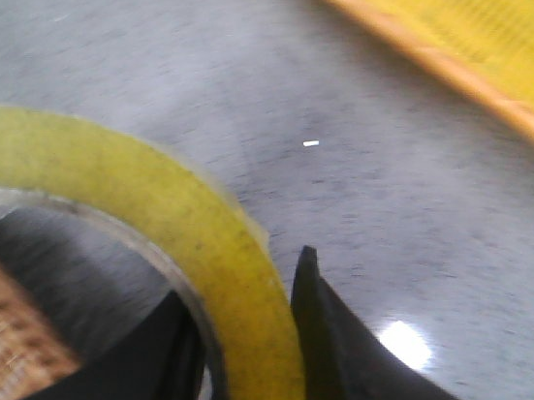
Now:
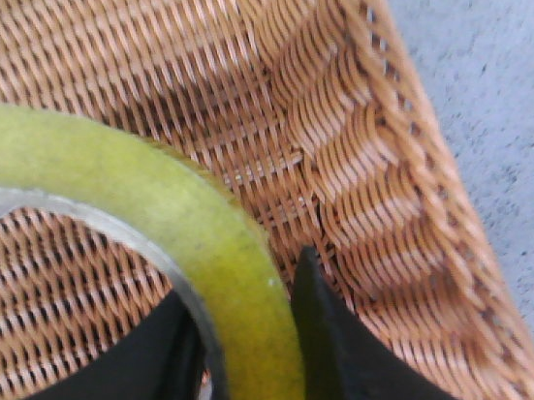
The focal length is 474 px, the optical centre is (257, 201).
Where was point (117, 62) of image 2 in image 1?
out of view
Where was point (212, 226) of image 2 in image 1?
moved
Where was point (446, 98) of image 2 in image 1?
hidden
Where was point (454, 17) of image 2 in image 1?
hidden
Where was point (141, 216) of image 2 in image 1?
moved
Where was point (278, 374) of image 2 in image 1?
moved
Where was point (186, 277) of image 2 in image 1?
moved
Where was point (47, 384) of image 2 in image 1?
out of view
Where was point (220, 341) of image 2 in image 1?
moved
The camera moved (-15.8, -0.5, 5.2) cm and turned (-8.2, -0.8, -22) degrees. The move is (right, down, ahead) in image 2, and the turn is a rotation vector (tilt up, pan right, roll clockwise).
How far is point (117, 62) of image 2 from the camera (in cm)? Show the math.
Match in image 1: out of view, so can't triangulate
Depth by eye ≈ 22.0 cm
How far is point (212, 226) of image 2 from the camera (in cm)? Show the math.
Match in image 1: it moved, so can't triangulate
Depth by eye ≈ 8.9 cm
